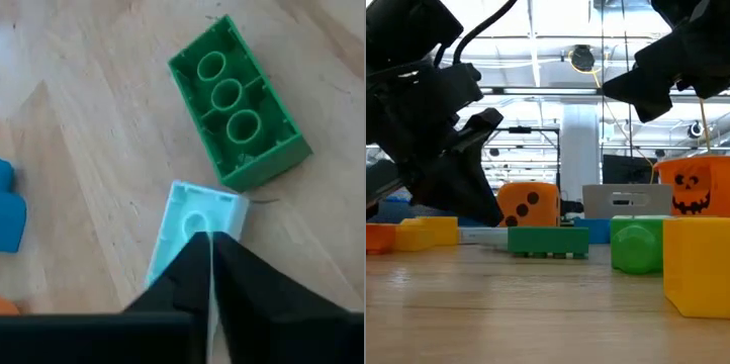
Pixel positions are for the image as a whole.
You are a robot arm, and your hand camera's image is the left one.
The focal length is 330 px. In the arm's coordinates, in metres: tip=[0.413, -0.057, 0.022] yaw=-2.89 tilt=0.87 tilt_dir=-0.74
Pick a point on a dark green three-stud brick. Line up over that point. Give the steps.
Dark green three-stud brick: pixel (238, 104)
Where the gripper would land: (238, 252)
Error right in the image ~ 0.015 m
Error up in the image ~ 0.049 m
Image right, in the arm's axes = (cos(yaw), sin(yaw)) = (cos(-2.89), sin(-2.89)) = (-0.969, -0.249)
Image up, in the arm's axes = (-sin(yaw), cos(yaw)) = (0.249, -0.969)
Move = error right * image right + error up * image up = 0.015 * (-0.969, -0.249) + 0.049 * (0.249, -0.969) = (-0.002, -0.051) m
Goal = tip + move = (0.413, -0.057) + (-0.002, -0.051) = (0.411, -0.108) m
Distance to move = sqrt((-0.002)**2 + (-0.051)**2) = 0.051 m
Lined up to begin with (within 0.02 m)? 0.051 >= 0.02, so no
